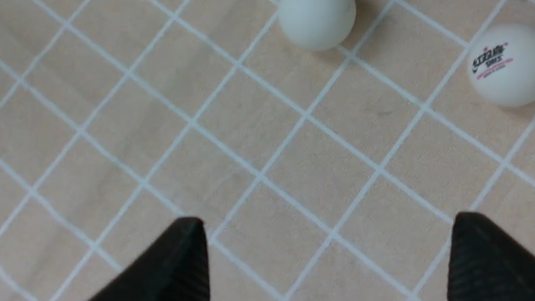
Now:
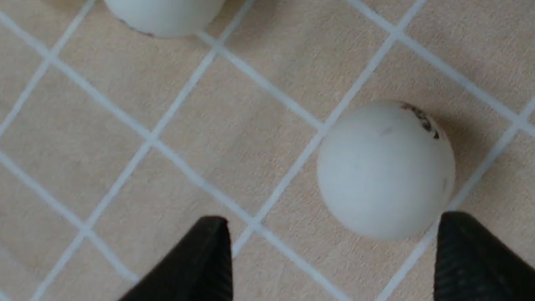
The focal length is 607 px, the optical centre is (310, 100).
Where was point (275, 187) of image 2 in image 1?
[251, 41]
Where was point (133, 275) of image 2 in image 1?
[159, 97]
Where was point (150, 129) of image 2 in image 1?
[173, 11]
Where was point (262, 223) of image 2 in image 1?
[243, 63]
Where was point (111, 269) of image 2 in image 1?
[145, 93]
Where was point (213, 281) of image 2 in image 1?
on the gripper
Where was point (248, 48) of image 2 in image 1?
out of view
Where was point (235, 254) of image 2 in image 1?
[225, 81]
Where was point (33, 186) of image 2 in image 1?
[95, 47]
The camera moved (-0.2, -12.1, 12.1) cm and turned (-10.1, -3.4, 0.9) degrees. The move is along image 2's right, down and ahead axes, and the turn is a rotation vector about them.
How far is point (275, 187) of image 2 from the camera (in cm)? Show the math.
Match in image 1: (251, 41)
Lens distortion: small
Without the rotation = (251, 41) rotated by (10.1, 3.4, -0.9) degrees = (284, -69)
Shift in y = -69 - 187 = -256 px
Pixels from centre = -69 - 100 = -169 px
Depth = (focal length · move down - pixels from centre · move ahead) / shift = (607 · (-12.1) - (-169) · 12.1) / (-256) = (-7344.7 - (-2044.9)) / (-256) = -5299.8 / (-256) = 20.7 cm
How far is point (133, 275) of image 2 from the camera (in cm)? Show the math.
Match in image 1: (159, 97)
Lens distortion: small
Without the rotation = (159, 97) rotated by (10.1, 3.4, -0.9) degrees = (194, -8)
Shift in y = -8 - 275 = -283 px
Pixels from centre = -8 - 100 = -108 px
Depth = (focal length · move down - pixels from centre · move ahead) / shift = (607 · (-12.1) - (-108) · 12.1) / (-283) = (-7344.7 - (-1306.8)) / (-283) = -6037.9 / (-283) = 21.3 cm
